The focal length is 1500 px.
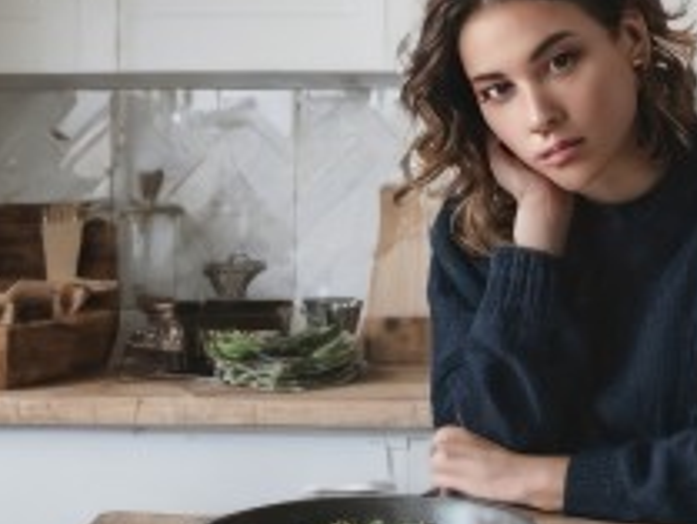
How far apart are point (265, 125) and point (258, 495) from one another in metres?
0.92

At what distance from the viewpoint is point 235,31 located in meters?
2.92

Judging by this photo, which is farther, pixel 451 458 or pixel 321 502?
pixel 451 458

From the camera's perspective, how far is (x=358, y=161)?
3.22 meters

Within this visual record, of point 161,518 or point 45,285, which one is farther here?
point 45,285

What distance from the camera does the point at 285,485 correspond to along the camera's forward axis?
8.69 feet

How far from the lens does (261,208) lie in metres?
3.27

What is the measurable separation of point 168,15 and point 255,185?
1.55 feet

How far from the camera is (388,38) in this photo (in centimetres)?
287

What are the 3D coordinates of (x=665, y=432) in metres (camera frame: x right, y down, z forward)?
(0.35, 0.19, 1.66)

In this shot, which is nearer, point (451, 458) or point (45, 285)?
point (451, 458)

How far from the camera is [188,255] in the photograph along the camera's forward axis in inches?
130

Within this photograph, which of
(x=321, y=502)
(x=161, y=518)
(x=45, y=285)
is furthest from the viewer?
(x=45, y=285)

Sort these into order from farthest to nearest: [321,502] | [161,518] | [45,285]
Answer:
[45,285], [161,518], [321,502]

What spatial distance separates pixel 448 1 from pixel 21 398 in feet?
4.45

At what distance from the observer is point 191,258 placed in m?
3.30

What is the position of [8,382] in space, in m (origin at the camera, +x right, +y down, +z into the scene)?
(-0.58, 0.21, 2.75)

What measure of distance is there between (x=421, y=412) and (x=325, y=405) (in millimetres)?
165

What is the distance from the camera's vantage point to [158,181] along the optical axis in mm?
3293

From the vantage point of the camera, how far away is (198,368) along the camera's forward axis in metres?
2.92

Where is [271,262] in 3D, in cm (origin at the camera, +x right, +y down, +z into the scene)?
(-16, 0, 327)

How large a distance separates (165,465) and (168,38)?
0.82 metres

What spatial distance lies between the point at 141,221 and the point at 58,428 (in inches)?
28.4
